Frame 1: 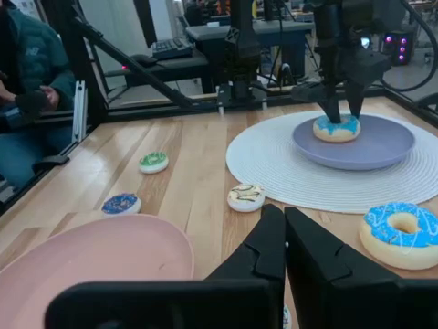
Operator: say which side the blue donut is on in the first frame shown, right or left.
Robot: Right
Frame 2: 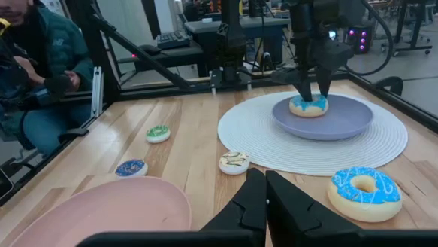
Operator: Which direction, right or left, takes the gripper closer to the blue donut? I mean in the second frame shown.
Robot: Right
